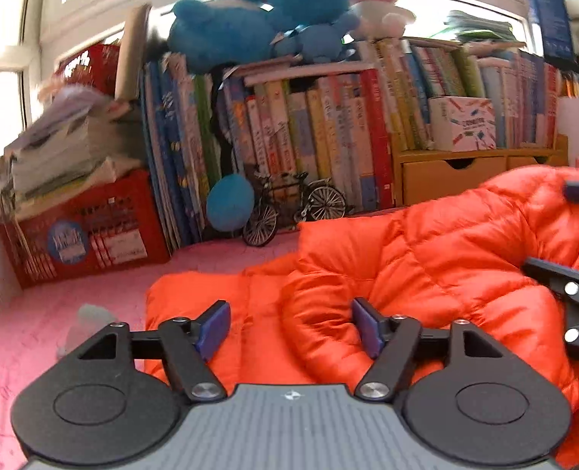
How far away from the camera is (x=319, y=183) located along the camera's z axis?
434mm

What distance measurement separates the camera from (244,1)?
328 millimetres

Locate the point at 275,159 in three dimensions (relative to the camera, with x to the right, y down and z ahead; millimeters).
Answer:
(-21, -114, 422)

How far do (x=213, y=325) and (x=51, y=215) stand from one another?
43.5 cm

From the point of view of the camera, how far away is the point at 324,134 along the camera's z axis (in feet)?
1.39

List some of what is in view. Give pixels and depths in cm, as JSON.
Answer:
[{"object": "white patterned box", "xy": [465, 122], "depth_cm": 38.1}]

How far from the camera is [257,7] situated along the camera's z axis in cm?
33.4

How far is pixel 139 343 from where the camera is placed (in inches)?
3.20

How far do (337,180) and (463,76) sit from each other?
34.8cm

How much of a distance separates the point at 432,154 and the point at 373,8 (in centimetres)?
29.2

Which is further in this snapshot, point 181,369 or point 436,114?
point 436,114

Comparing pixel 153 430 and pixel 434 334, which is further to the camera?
pixel 434 334

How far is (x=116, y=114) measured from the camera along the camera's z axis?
0.32 m

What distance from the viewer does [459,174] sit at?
1.337ft

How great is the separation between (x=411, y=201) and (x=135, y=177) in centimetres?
41.1

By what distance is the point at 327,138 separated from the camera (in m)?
0.42

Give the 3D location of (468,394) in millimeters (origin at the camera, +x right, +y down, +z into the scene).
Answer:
(41, 36, 48)

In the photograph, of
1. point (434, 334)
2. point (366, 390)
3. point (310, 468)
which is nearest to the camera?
point (310, 468)
